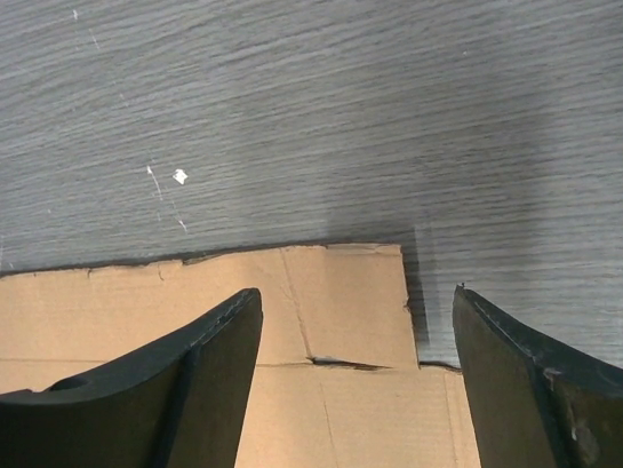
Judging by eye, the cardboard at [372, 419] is 213 millimetres from the camera.
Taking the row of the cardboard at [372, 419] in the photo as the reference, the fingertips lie above it.
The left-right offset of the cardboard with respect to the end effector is 8 millimetres to the right.
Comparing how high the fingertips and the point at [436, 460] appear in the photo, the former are higher.
